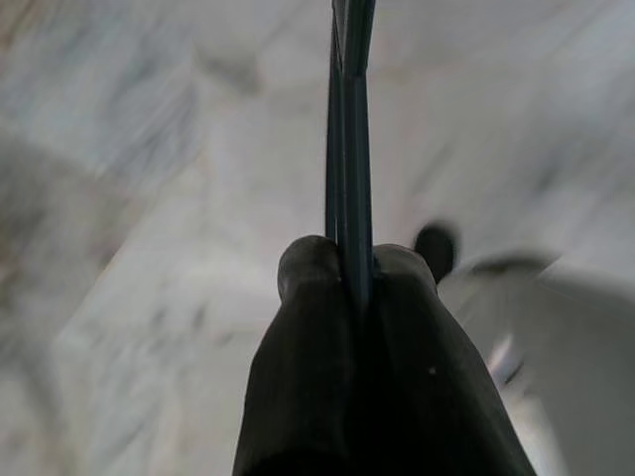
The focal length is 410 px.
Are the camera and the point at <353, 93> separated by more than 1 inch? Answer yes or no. Yes.
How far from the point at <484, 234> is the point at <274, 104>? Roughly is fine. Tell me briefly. Estimated: 15 inches.
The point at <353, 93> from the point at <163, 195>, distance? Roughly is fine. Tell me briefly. Just about 25 inches.
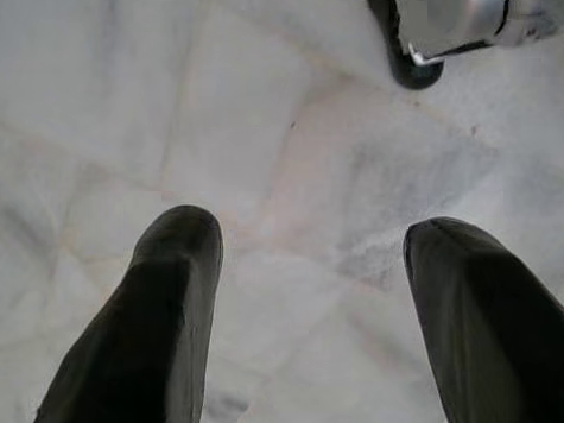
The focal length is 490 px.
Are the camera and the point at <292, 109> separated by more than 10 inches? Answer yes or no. Yes.
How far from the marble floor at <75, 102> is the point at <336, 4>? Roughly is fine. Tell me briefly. Estimated: 14 inches.
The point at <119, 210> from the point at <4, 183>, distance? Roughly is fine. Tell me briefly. Just about 7 inches.
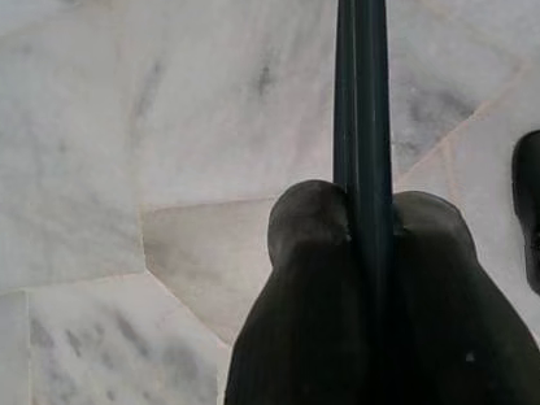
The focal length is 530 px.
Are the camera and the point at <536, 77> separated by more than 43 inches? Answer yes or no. No.
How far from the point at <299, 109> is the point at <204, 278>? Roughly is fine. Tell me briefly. Estimated: 10 inches.
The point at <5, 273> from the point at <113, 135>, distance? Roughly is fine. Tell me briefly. Just about 11 inches.
